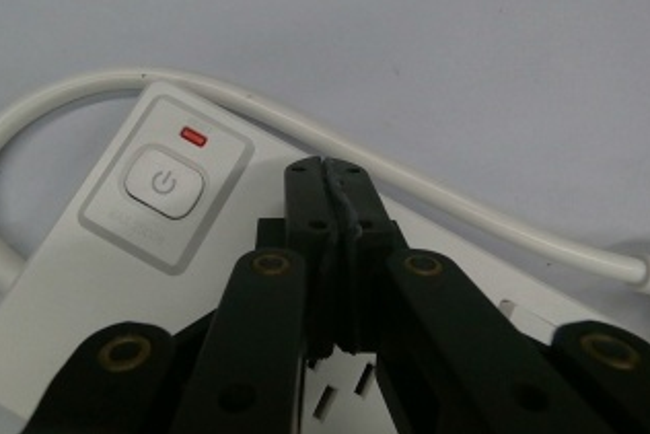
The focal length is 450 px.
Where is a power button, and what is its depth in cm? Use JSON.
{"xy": [163, 184], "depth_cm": 10.8}
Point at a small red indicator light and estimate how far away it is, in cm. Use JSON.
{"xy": [194, 136], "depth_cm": 11.2}
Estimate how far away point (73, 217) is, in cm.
10.7
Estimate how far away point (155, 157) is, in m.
0.109
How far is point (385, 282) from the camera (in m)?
0.074
